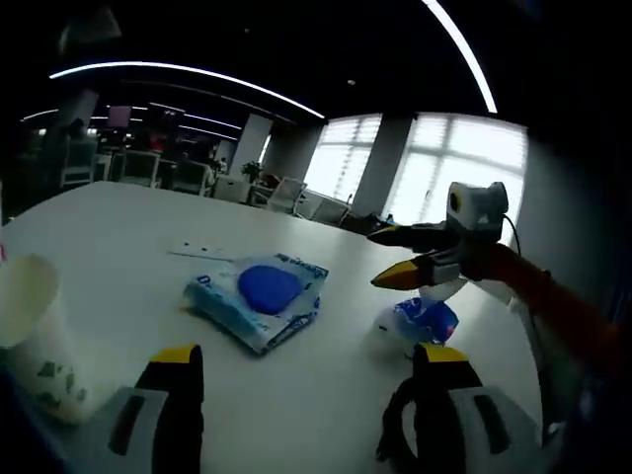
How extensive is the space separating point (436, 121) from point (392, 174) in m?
1.085

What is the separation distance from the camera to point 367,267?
59.6 centimetres

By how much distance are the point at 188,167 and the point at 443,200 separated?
3132mm

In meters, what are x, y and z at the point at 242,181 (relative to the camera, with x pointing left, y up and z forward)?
(1.040, 1.030, 2.857)

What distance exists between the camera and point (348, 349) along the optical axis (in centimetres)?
21.5

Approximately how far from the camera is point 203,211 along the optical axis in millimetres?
550

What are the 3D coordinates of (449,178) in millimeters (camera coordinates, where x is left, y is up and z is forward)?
(-1647, 864, 1980)

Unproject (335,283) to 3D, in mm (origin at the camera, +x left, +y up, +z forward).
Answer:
(-44, -64, 390)

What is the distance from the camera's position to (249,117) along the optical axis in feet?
15.360

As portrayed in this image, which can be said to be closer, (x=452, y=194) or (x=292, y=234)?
(x=452, y=194)

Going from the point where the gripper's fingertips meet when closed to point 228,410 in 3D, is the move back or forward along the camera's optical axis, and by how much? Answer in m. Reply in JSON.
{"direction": "back", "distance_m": 0.023}

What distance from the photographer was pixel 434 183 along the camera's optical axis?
2.160 m

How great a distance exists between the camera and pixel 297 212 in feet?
10.050

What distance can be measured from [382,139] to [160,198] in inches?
127.53

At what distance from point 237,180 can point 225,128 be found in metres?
3.099

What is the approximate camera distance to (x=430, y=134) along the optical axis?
2208mm

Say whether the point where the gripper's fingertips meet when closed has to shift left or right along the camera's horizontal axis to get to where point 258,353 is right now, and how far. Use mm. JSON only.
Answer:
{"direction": "left", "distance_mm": 45}

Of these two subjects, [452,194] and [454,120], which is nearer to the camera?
[452,194]

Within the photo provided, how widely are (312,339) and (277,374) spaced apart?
7.0 centimetres

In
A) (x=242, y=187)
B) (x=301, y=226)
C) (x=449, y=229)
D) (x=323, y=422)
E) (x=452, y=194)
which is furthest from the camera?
(x=242, y=187)

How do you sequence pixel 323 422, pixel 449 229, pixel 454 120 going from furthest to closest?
pixel 454 120 > pixel 449 229 > pixel 323 422

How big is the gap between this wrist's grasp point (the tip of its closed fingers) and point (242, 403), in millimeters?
76

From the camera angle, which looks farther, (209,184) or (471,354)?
(209,184)

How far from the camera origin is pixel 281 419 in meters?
0.110

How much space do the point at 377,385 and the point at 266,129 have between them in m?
6.226

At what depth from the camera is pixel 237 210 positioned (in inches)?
28.57

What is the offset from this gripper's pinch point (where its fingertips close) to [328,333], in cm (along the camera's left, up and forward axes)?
(-2.2, -4.8, 11.0)
